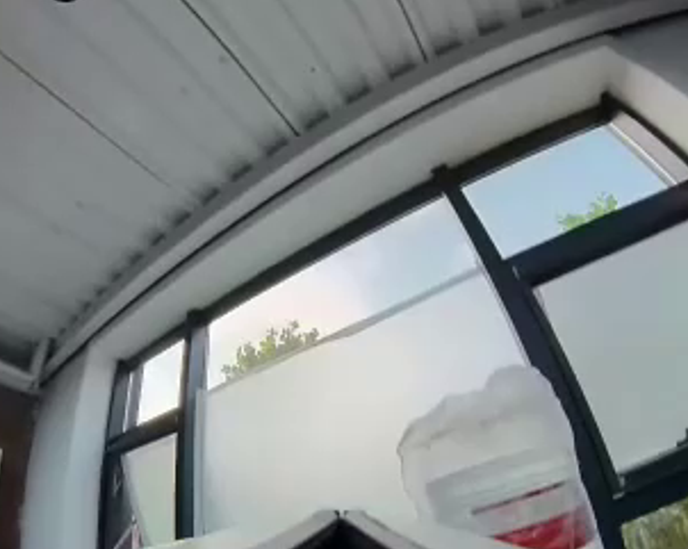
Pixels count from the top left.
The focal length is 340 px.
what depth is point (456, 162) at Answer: 158 cm.
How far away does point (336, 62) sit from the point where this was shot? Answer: 145 cm.
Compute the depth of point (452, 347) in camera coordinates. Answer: 119 cm.
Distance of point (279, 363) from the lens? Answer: 156 cm.
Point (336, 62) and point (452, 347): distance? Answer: 131 cm.
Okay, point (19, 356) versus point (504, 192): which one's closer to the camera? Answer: Point (504, 192).
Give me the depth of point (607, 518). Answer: 60 cm.
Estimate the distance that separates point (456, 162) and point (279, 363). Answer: 127 cm.
